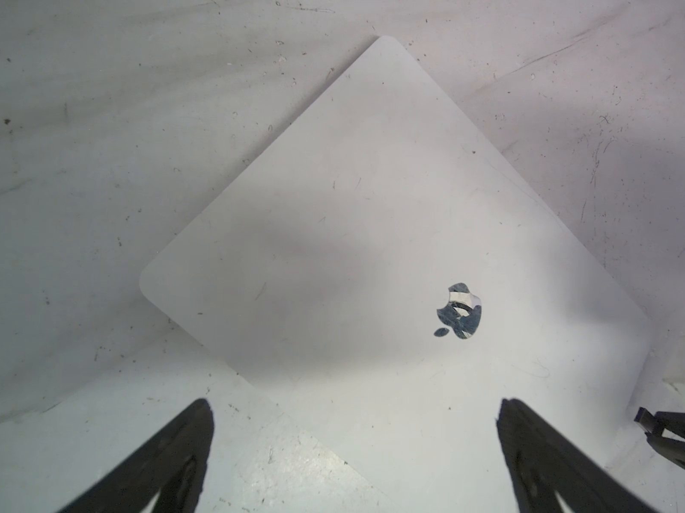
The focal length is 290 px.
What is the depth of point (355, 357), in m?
0.164
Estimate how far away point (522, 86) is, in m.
0.243
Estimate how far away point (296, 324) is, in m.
0.158
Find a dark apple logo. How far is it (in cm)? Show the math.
Location: (460, 314)
Opposite edges: (448, 298), (478, 325)
Apparent size = √((478 - 448)² + (325 - 298)²) = 40 px
Physical size ≈ 2.6 cm
Distance from the camera = focal length × physical size / apparent size = 290 × 2.6 / 40 = 18.9 cm
